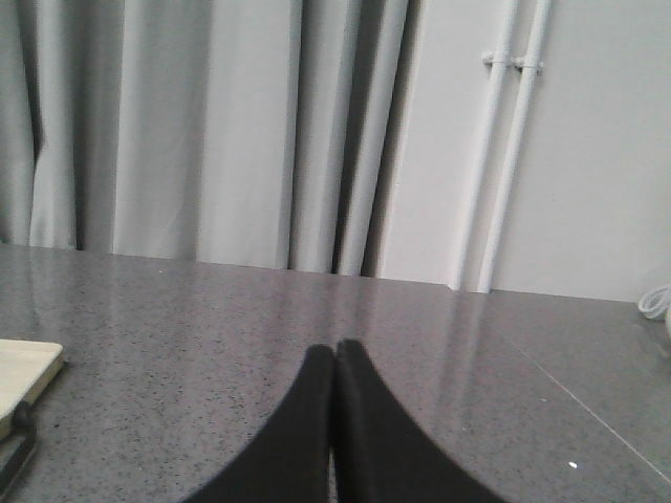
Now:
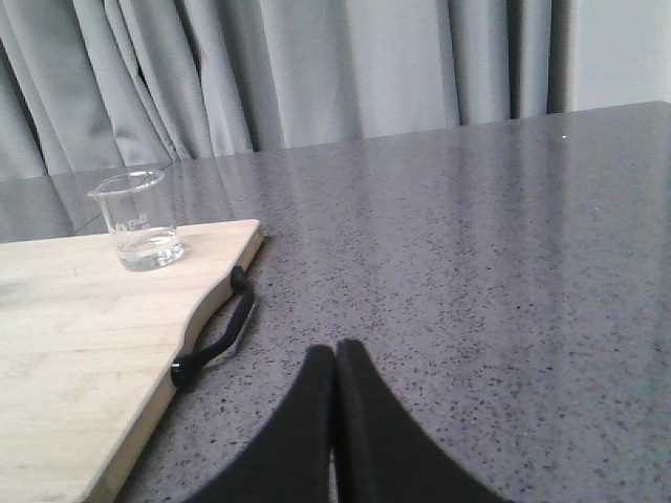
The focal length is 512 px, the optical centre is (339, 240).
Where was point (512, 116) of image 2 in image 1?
[332, 270]
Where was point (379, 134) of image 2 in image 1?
[211, 260]
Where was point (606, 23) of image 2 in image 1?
[414, 216]
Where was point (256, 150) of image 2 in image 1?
[79, 248]
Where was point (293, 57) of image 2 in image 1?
[143, 170]
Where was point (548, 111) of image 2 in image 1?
[361, 273]
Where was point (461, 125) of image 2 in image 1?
[288, 268]
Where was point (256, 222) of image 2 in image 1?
[58, 347]
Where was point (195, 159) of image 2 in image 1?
[5, 244]
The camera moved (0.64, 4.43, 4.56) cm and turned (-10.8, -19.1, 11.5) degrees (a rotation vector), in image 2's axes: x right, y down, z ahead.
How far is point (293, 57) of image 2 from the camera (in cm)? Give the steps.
In image 1: (143, 170)
Lens distortion: small
Corrected for the turn = (143, 170) rotated by (10.8, 19.1, -11.5) degrees = (299, 100)
Disparity in y = 100 − 57 = 43 px
Pixels from centre = 100 − 240 = -140 px
Depth = (focal length × move down − pixels from centre × move ahead) / disparity = (512 × 4.43 − (-140) × 4.56) / 43 = (2268.16 − (-638.4)) / 43 = 2906.56 / 43 = 67.6 cm
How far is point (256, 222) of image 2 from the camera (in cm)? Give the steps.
In image 1: (58, 347)
Lens distortion: small
Corrected for the turn = (58, 347) rotated by (10.8, 19.1, -11.5) degrees = (269, 274)
Disparity in y = 274 − 222 = 52 px
Pixels from centre = 274 − 240 = 34 px
Depth = (focal length × move down − pixels from centre × move ahead) / disparity = (512 × 4.43 − 34 × 4.56) / 52 = (2268.16 − 155.04) / 52 = 2113.12 / 52 = 40.6 cm
